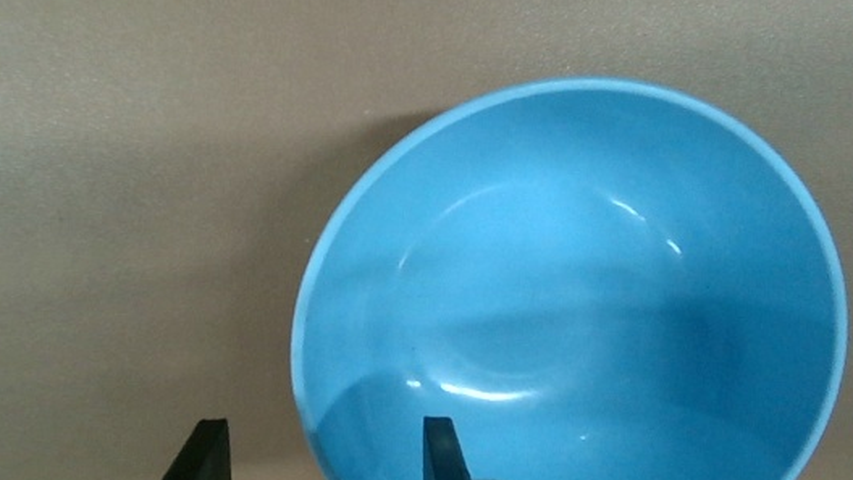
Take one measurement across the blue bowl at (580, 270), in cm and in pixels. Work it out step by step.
True size ≈ 13.1 cm
Edges: (294, 321), (845, 318)
Size in the image = sqrt((845 - 294)^2 + (321 - 318)^2) = 551 px
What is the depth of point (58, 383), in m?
0.209
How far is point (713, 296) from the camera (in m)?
0.178
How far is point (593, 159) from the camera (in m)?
0.174
